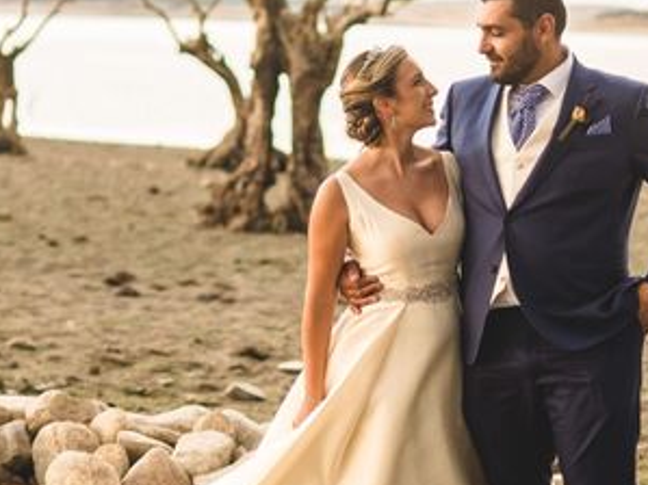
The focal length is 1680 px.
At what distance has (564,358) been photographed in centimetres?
427

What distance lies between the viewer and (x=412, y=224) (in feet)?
14.8

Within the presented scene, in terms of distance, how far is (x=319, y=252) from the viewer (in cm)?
460

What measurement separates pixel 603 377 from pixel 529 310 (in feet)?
0.82

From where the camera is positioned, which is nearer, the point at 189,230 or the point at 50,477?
the point at 50,477

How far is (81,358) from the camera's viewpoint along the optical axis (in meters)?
9.98

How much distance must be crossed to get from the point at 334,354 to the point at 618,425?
833mm

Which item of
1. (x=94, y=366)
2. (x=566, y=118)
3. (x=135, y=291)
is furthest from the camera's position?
(x=135, y=291)

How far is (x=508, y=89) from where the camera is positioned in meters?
4.45

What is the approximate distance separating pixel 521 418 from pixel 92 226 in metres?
12.4

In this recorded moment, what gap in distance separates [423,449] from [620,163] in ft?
3.05

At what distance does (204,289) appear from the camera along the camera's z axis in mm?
13037

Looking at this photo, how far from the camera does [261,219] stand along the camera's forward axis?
16619mm

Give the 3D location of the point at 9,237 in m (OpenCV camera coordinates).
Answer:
(-2.88, -0.05, 15.36)

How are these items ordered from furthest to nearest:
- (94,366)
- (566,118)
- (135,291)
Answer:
(135,291), (94,366), (566,118)

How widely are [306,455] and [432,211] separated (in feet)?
2.46

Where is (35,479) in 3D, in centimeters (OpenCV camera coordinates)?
(-111, 92, 646)

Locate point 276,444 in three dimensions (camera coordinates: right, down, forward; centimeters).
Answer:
(-13, 56, 467)

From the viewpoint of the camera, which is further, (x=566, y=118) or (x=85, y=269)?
(x=85, y=269)

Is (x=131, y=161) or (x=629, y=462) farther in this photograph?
(x=131, y=161)

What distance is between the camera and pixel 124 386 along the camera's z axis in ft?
30.2

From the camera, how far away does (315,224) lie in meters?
4.62

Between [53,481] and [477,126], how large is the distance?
2.45 metres
